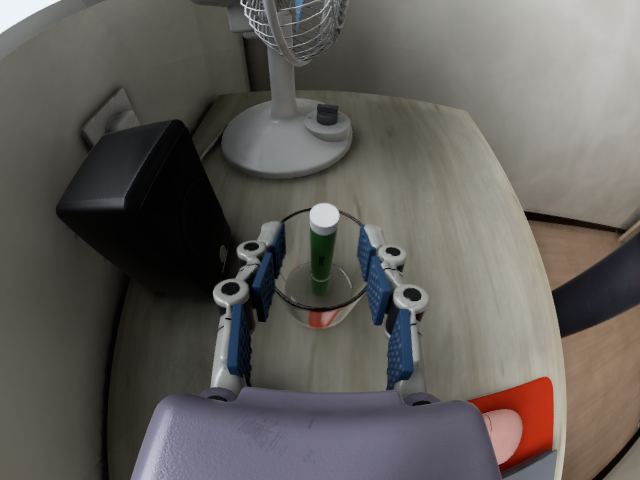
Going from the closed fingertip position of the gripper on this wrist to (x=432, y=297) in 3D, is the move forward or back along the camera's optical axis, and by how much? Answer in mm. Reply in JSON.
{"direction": "forward", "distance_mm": 110}

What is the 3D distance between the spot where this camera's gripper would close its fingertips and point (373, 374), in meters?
0.147

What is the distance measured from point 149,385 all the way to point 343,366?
0.669ft

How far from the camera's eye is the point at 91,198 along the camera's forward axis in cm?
11.0

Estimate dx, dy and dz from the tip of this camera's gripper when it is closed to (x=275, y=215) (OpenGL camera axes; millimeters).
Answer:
(-55, 38, -160)

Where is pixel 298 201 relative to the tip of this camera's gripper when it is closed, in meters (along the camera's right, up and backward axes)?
(-0.028, 0.056, -0.171)

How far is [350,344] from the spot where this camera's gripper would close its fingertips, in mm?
129

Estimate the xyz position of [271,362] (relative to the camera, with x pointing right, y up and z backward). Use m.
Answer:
(-0.046, -0.115, -0.216)

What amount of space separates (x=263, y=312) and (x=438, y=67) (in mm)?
870

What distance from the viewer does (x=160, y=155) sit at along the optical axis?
0.132 m

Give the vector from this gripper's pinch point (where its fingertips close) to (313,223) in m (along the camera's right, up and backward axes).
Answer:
(-0.004, 0.017, 0.006)

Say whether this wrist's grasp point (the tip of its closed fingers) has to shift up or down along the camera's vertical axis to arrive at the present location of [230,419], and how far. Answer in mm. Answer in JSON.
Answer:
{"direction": "down", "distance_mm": 27}

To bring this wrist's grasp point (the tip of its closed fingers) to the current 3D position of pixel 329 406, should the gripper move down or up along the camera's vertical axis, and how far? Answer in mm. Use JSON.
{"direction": "down", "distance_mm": 28}

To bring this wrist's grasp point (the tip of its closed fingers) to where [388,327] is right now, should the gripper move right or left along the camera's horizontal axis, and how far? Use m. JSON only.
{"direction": "right", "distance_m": 0.028}

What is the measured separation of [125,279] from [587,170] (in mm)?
1912

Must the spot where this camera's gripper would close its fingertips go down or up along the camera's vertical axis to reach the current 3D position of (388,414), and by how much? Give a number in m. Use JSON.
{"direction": "down", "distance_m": 0.028}

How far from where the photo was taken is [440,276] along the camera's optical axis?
0.863 ft

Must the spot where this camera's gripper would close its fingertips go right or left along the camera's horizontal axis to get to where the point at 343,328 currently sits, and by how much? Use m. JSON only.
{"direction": "right", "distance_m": 0.022}

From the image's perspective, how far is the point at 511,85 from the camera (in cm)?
59.4

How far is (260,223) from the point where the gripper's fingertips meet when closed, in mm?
172
